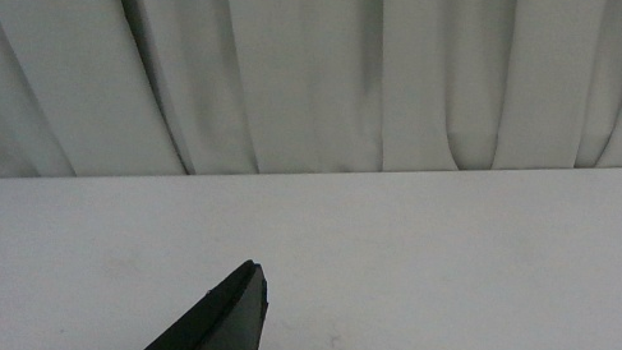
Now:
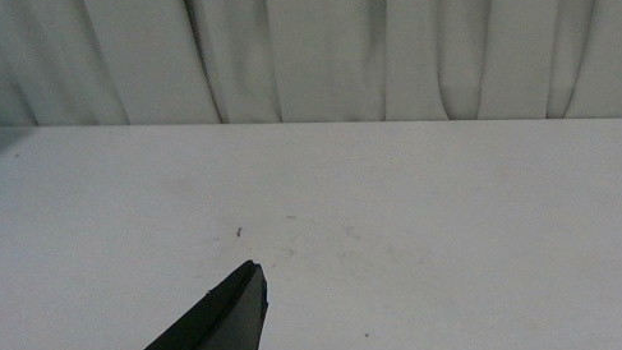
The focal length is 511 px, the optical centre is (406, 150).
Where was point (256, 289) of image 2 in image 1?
on the gripper
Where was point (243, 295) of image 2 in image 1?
on the gripper
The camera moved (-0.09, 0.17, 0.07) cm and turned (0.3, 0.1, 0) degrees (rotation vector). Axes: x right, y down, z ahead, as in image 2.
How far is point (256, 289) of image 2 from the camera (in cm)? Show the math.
In image 1: it moves with the camera, so can't triangulate
Depth by eye: about 9.6 cm
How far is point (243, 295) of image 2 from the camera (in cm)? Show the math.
In image 1: it moves with the camera, so can't triangulate
Depth by eye: about 8.8 cm
